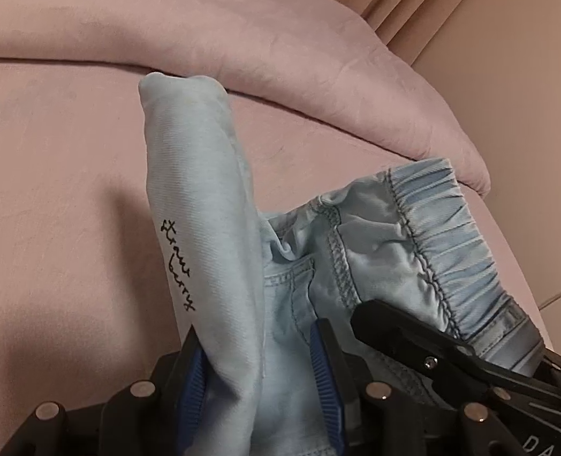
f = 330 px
(1) What's the difference between how far point x=311, y=161 is and how far point x=257, y=180 is from the camera, in inches? Roughly is fine. Leave out the unit.
Solution: 3
(2) What's the difference between how far point x=76, y=74 is and how far point x=327, y=307 is from the camera, in inches? Roughly is fine. Leave out the unit.
Solution: 4
(3) distance camera point x=5, y=364
Use inches. Roughly is fine. Leave out the unit.
Solution: 4
(4) Compute the norm of the vector from point x=39, y=309 to point x=76, y=74. Use inches. Roughly is fine. Leave out the unit.
Solution: 9
(5) How far off is point x=421, y=129 from whoever took this picture, in inches? Roughly is fine. Leave out the unit.
Solution: 20
(6) Quick check: how far is point x=257, y=180 from point x=327, y=307, in inches? Roughly is fine. Leave out the unit.
Solution: 7
